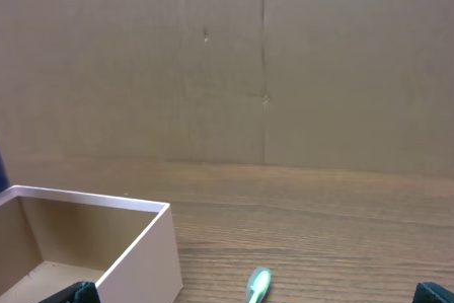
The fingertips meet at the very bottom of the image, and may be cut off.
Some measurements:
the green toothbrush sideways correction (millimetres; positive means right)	+10
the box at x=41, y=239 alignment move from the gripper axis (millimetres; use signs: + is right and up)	[-247, -150]
